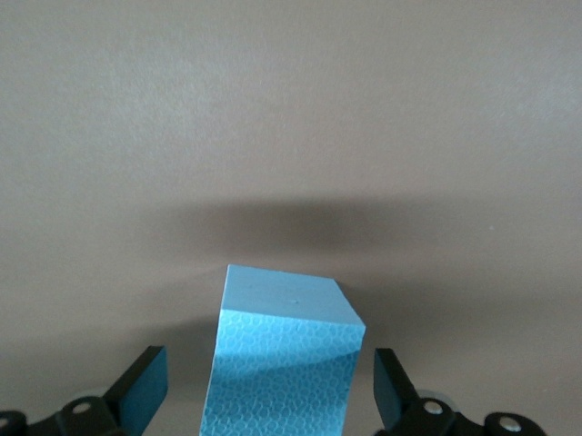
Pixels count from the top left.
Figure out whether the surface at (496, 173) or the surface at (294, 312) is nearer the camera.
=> The surface at (294, 312).
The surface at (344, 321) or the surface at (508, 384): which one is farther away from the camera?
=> The surface at (508, 384).
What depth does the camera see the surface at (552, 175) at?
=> 0.202 metres.
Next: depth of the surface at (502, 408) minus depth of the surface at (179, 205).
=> 0.044 metres.
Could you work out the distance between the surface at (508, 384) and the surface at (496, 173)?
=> 0.136 metres.
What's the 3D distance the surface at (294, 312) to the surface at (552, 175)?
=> 0.173 metres.
